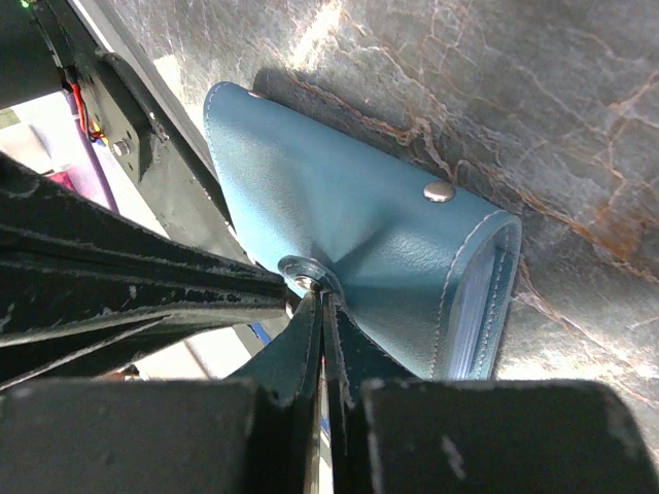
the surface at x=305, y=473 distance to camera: 6.0 cm
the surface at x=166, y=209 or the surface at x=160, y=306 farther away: the surface at x=166, y=209
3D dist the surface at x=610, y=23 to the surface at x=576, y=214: 3.4 cm
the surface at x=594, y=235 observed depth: 8.5 cm
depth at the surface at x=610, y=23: 6.6 cm
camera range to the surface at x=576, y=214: 8.6 cm
